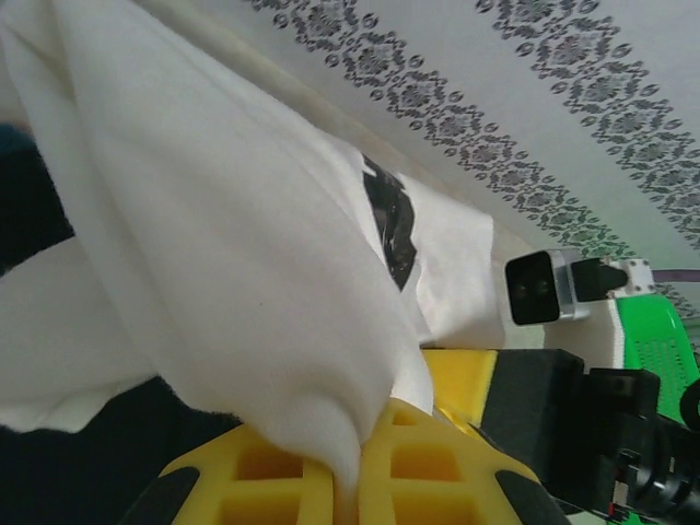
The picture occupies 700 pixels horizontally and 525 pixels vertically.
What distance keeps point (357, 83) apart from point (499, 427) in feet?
1.20

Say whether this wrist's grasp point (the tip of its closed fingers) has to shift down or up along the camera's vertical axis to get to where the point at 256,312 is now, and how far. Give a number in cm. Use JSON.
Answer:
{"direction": "up", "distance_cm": 2.6}

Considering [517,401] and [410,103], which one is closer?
[517,401]

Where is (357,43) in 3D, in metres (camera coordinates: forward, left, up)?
(0.400, -0.013, 0.209)

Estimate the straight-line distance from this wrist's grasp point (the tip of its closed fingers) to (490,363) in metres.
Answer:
0.12

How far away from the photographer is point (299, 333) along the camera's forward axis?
79 mm

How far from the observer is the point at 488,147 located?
1.632ft

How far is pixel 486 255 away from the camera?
9.33 inches

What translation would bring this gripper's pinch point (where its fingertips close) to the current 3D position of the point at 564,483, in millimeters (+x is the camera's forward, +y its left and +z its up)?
(94, -97, -62)

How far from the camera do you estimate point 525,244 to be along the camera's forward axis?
2.149ft

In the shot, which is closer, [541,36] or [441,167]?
[541,36]

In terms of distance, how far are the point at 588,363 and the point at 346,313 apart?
196mm

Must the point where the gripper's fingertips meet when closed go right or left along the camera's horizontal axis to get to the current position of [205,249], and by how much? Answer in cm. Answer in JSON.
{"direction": "left", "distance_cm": 2.7}

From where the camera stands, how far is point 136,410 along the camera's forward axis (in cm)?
26.5

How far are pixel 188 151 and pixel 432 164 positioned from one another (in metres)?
0.48

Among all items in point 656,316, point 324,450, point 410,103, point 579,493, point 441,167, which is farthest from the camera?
point 656,316

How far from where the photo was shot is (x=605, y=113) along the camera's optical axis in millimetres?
433

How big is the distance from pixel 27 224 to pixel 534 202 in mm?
553

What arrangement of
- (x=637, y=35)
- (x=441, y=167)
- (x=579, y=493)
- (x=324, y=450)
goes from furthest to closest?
(x=441, y=167), (x=637, y=35), (x=579, y=493), (x=324, y=450)

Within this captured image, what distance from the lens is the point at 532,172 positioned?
52.4cm

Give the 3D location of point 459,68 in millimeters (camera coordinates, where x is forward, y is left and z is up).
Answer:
(411, -113, 190)

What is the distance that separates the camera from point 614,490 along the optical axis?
0.18 m

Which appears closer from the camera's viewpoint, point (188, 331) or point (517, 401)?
point (188, 331)

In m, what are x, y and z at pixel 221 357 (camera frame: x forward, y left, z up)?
(0.076, 0.021, -0.016)

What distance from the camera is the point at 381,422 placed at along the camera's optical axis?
8.0 centimetres

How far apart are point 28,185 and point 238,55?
248mm

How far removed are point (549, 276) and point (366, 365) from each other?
0.622ft
